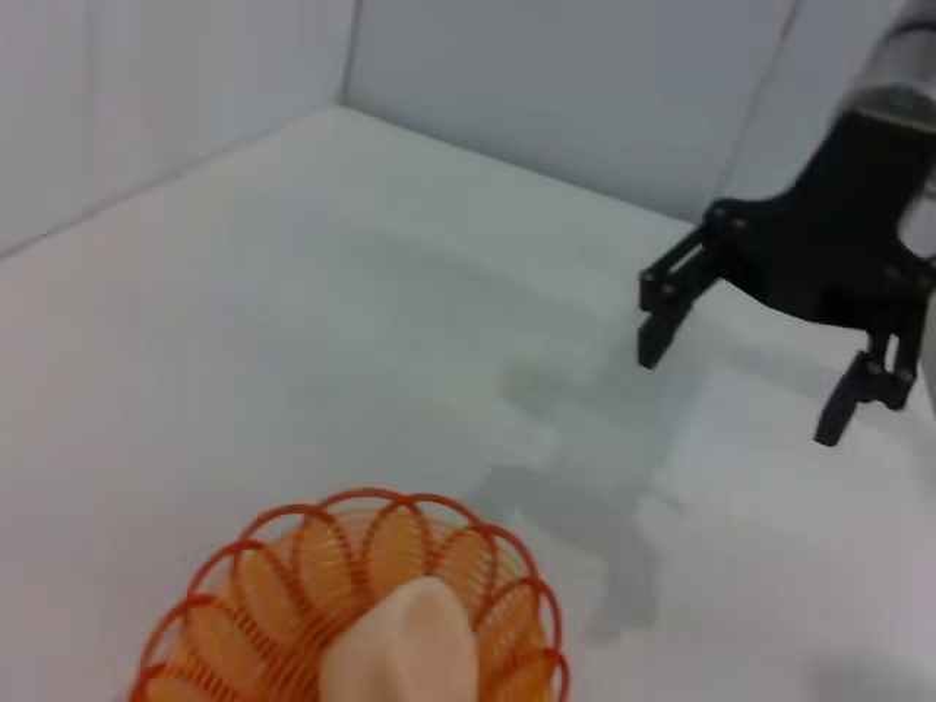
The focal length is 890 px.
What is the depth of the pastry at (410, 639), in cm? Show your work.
Physical size ≈ 4.7 cm
Edges: (338, 639), (474, 639)
Apparent size = 474 - 338 = 136 px
Depth = focal length · physical size / apparent size = 890 · 4.7 / 136 = 30.8 cm
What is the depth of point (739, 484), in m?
0.52
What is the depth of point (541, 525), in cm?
44.5
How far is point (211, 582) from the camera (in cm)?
33.5
